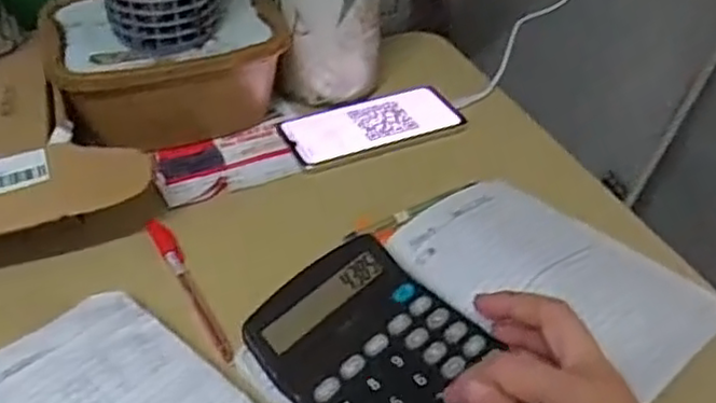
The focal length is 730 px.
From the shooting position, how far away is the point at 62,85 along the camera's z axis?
1.838 feet

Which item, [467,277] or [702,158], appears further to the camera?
[702,158]

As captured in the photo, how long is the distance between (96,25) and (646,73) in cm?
70.5

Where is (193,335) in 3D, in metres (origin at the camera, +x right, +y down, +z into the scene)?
(-0.108, 0.088, 0.475)

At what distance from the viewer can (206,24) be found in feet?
1.942

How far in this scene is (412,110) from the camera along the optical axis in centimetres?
66.1

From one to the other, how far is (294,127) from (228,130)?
0.194 feet

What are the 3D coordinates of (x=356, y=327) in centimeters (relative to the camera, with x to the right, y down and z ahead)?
(-0.1, 7.6, 44.1)

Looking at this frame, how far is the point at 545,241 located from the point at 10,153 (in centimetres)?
38.2

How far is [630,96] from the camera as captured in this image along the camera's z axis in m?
1.010

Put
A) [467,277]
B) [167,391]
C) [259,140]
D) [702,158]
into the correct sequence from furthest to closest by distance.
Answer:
[702,158] > [259,140] > [467,277] > [167,391]

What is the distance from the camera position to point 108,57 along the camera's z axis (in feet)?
1.867

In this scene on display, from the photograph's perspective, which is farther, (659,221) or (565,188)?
(659,221)

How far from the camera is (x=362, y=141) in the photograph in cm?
63.2

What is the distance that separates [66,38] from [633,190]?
78.4 centimetres

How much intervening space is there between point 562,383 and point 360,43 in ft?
1.249

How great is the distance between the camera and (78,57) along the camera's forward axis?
0.577 metres

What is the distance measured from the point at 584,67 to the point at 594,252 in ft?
2.157

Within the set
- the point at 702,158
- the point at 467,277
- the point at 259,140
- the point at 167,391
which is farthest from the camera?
the point at 702,158

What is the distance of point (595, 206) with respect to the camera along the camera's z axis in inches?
22.86

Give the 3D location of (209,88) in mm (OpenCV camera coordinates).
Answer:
(-125, -95, 611)

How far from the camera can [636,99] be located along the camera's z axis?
996mm

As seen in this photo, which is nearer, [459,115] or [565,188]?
[565,188]
